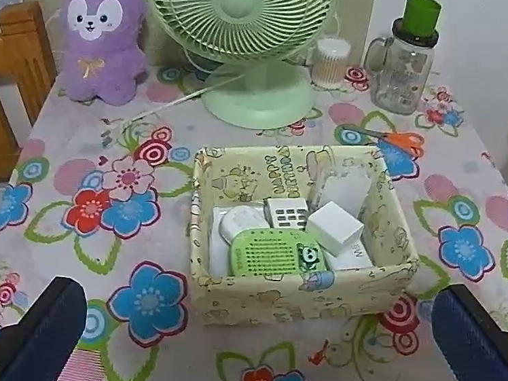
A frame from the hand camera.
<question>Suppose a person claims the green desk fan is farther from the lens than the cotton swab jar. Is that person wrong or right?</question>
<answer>wrong</answer>
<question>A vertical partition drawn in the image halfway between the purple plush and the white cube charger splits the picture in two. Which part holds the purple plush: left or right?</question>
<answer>left</answer>
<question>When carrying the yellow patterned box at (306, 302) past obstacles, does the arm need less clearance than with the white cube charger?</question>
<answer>no</answer>
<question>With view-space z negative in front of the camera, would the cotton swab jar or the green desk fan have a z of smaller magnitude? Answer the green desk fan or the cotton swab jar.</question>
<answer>the green desk fan</answer>
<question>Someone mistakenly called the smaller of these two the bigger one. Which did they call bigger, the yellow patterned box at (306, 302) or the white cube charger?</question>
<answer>the white cube charger</answer>
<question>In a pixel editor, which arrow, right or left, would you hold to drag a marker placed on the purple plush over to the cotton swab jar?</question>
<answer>right</answer>
